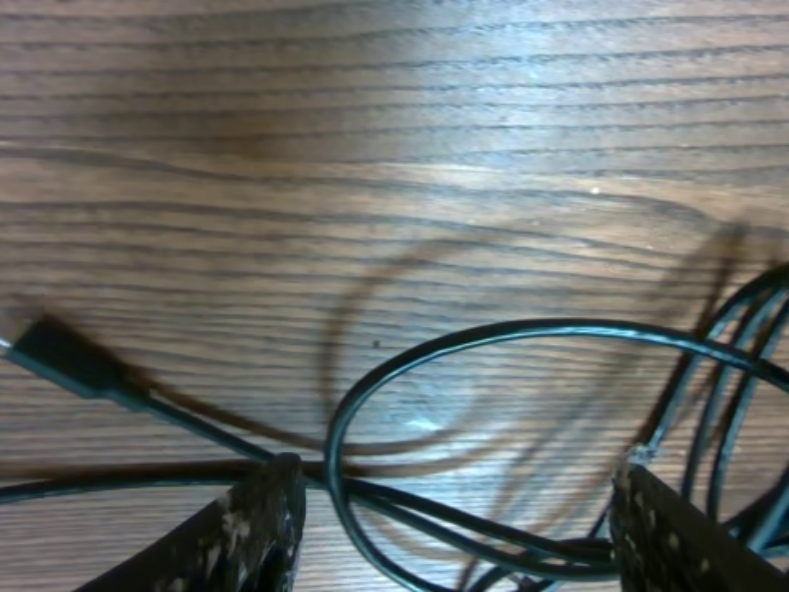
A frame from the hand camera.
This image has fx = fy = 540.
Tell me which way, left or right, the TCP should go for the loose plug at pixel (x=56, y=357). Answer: Left, that's it.
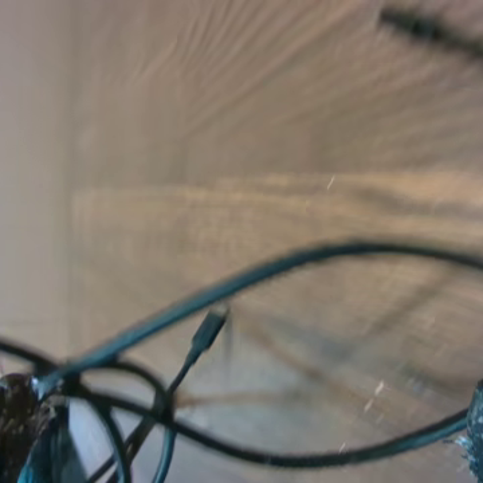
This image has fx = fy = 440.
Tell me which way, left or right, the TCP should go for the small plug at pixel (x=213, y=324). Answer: Left, that's it.
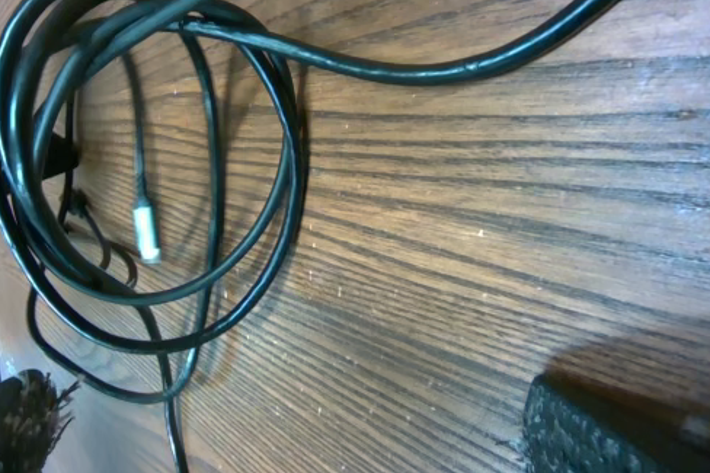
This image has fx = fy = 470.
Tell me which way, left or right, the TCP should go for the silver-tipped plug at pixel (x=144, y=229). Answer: Left, that's it.
